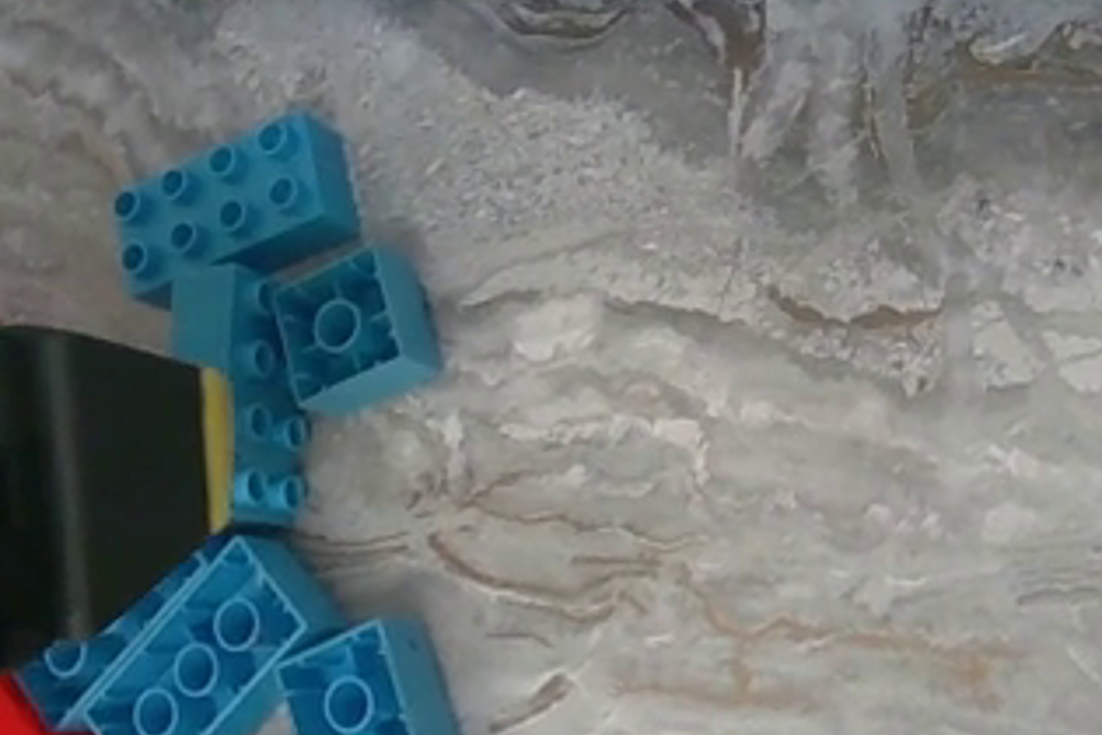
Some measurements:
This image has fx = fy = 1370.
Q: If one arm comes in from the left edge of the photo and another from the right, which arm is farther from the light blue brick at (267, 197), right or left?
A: right
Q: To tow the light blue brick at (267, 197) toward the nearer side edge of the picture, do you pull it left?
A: yes
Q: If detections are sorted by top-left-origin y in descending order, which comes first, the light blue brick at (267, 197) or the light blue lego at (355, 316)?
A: the light blue lego
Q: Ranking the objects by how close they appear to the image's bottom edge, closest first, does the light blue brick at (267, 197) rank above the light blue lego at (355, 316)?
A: no
